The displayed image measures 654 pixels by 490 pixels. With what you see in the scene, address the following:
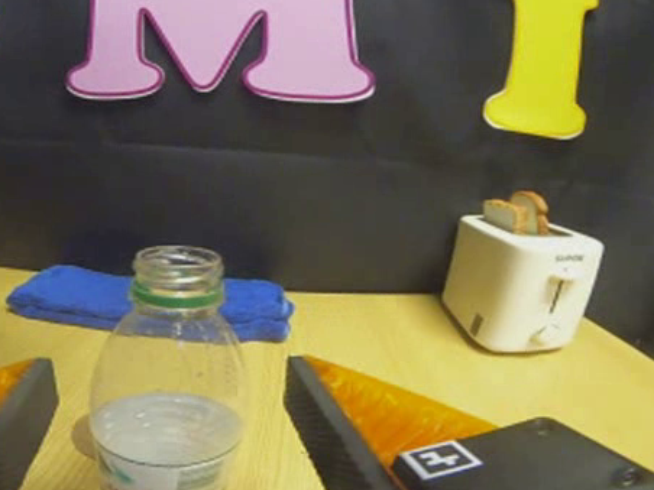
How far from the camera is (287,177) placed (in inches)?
22.05

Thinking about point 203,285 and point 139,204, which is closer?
point 203,285

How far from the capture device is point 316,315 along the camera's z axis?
0.584 meters

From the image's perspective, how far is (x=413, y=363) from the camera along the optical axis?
0.494m

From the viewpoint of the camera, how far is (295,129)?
532 mm

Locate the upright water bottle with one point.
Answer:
(170, 405)

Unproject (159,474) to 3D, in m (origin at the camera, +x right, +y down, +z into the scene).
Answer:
(-0.062, 0.118, 0.158)

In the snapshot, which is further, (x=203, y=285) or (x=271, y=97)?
(x=271, y=97)

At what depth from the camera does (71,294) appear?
1.617ft

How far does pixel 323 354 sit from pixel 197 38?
1.469 feet

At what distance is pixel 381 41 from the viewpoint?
499mm

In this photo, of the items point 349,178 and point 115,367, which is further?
point 349,178

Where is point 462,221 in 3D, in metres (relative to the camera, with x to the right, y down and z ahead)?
(0.207, -0.034, 0.624)

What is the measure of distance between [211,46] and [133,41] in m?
0.097

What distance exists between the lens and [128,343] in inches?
6.29

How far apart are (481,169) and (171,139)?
1.444ft

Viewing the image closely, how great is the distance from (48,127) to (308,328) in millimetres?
455

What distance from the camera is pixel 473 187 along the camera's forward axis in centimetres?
61.6
